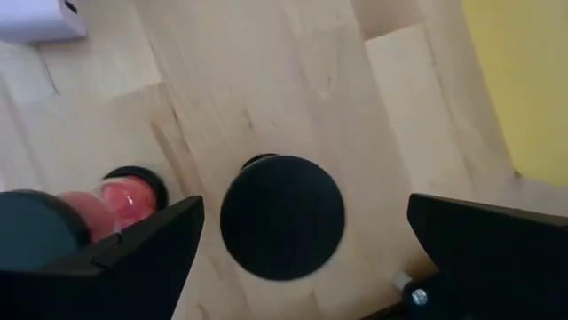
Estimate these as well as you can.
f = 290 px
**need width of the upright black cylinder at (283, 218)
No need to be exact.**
4 cm

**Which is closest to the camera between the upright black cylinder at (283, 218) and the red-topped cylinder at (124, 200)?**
the upright black cylinder

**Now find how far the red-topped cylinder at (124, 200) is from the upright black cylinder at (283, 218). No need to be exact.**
10 cm

